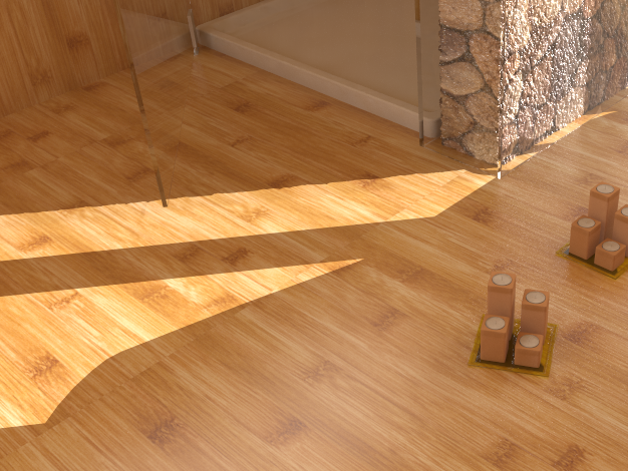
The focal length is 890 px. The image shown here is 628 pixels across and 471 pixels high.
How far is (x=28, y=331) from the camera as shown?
1.74 metres

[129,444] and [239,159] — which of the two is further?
[239,159]

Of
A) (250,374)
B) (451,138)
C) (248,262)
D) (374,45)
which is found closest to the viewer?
(250,374)

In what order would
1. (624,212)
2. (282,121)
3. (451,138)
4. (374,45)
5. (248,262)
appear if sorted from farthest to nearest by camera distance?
(374,45)
(282,121)
(451,138)
(248,262)
(624,212)

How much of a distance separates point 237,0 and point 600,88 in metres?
1.26

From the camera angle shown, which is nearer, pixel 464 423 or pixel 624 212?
pixel 464 423

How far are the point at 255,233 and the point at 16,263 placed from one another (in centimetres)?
50

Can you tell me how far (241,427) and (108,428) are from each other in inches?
8.8

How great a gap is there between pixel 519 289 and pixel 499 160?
418 mm

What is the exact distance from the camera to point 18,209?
6.95 ft

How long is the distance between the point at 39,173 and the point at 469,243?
109 centimetres

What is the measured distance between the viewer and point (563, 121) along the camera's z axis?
2128 mm

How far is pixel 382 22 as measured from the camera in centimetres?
283

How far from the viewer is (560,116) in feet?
6.93

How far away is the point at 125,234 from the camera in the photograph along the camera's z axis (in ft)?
6.52

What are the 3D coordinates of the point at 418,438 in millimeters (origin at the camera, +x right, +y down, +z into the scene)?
(168, 326, 1409)

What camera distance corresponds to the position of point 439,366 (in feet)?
5.05

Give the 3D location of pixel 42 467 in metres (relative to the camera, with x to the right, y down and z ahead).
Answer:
(-0.43, 0.37, 1.45)

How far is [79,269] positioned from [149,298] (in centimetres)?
20

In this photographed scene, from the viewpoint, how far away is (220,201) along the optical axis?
6.77 ft

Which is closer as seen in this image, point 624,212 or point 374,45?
point 624,212

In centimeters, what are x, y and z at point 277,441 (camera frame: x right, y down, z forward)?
(-6, 33, 144)

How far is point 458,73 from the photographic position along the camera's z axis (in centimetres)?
198
